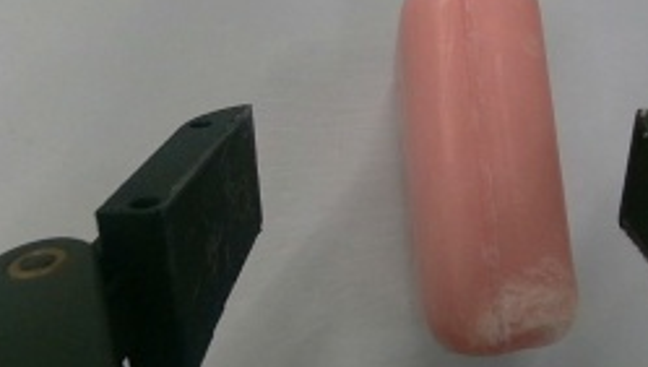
What's the depth of the pink sausage at pixel (485, 160) in this frame in mm? 106 millimeters
Distance, the spot at (245, 110) to the pink sausage at pixel (485, 160) in mm? 46 millimeters
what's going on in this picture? a long, rounded pink object with a pale scuffed end sits on a plain whitish surface between the dark jaws of a gripper.
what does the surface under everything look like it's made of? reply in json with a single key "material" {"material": "white fabric or paper"}
From the camera, how far is the spot at (383, 295) in mm? 156 millimeters
camera to the spot at (102, 136) longer than camera to the spot at (420, 110)? Yep
